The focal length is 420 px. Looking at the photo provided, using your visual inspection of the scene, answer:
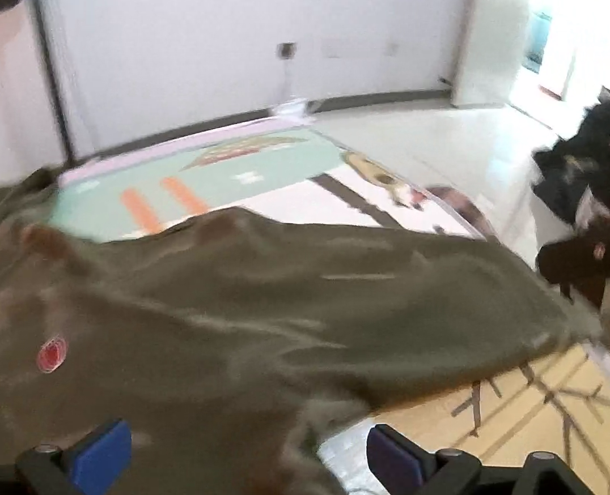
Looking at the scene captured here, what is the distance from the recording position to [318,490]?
22.7 centimetres

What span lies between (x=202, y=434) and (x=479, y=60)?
101.84 inches

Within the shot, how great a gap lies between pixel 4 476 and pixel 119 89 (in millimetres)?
1506

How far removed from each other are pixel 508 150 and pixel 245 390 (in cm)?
228.7

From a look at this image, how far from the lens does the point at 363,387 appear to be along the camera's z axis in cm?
29.9

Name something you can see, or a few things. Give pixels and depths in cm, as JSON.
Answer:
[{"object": "olive-green T-shirt", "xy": [193, 310], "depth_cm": 32.1}, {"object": "small red logo", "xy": [53, 355], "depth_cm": 27.3}, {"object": "colourful play mat", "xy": [250, 169], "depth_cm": 58.0}]

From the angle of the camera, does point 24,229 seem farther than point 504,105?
No

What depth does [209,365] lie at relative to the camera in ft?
0.94

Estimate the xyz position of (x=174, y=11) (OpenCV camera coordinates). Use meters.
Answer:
(-0.412, -0.839, 1.266)

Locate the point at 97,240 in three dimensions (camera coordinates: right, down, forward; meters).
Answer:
(-0.202, -0.012, 0.386)

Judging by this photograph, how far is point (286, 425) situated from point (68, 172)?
50.3 centimetres

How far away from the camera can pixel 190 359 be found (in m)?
0.29

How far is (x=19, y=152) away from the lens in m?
1.19

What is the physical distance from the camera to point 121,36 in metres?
1.21

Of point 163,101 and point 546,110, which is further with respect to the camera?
point 546,110

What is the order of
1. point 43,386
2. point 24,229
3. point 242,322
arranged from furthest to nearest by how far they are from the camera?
point 24,229, point 242,322, point 43,386

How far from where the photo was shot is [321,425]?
26.0 centimetres

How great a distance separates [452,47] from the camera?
2.13 metres
